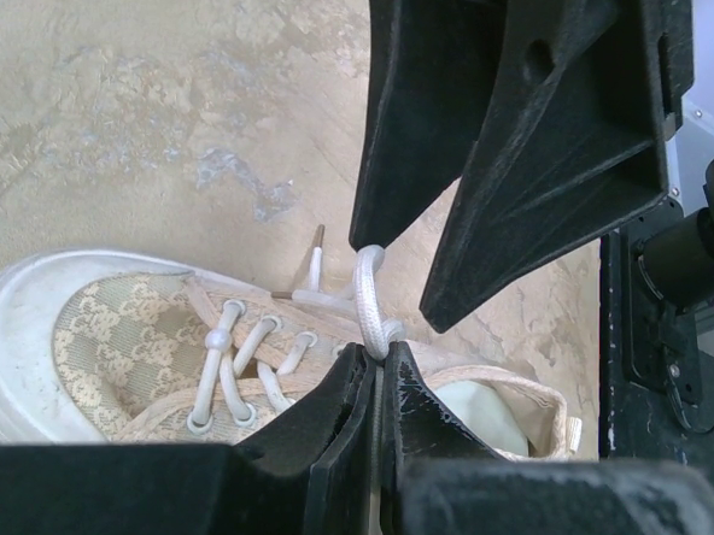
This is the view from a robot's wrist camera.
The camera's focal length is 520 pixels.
* **est. distance pixel 569,283 to pixel 396,219 (cm):** 23.8
* **range pixel 351,100 to pixel 294,39 (cm):** 6.0
* **range to pixel 270,448 (cm):** 7.5
* **depth at pixel 294,39 (cm):** 37.0
* **pixel 396,219 observed depth (cm):** 18.4
